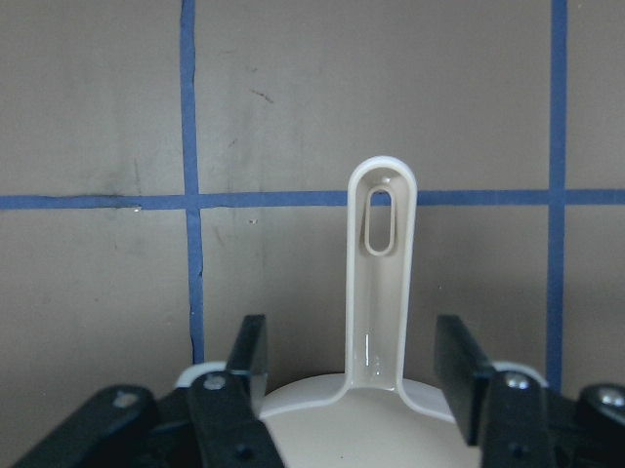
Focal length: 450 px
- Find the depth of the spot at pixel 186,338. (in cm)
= 31.2
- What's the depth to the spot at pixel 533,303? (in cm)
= 28.7
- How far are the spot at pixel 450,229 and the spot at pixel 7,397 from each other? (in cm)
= 33.6
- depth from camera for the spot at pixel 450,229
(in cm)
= 29.2
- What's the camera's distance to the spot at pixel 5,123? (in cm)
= 32.5
